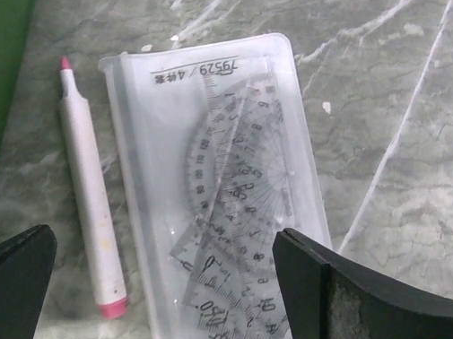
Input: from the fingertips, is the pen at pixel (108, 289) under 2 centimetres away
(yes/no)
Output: no
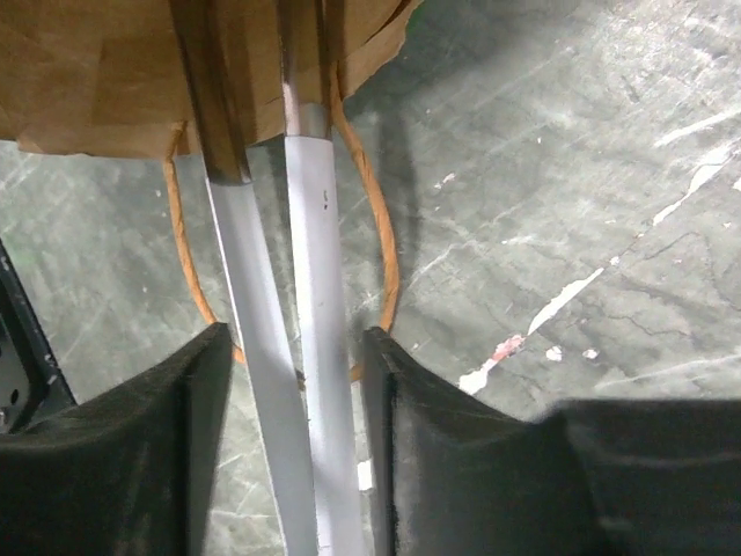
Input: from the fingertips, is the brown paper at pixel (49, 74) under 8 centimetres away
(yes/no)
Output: no
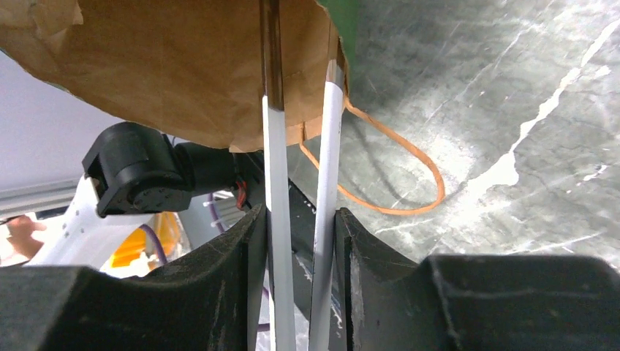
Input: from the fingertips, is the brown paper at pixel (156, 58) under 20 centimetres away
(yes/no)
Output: yes
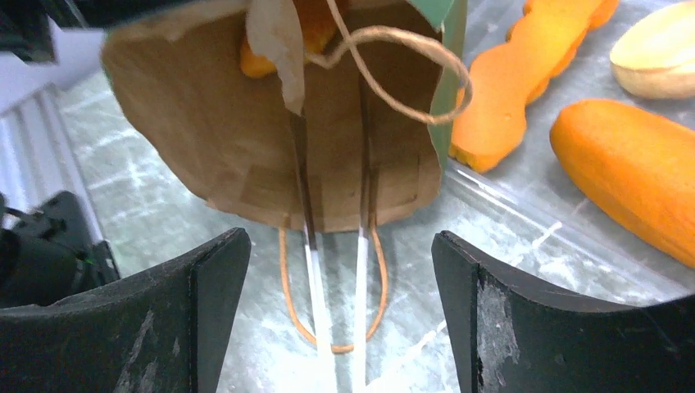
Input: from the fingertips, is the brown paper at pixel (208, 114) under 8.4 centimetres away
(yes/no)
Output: no
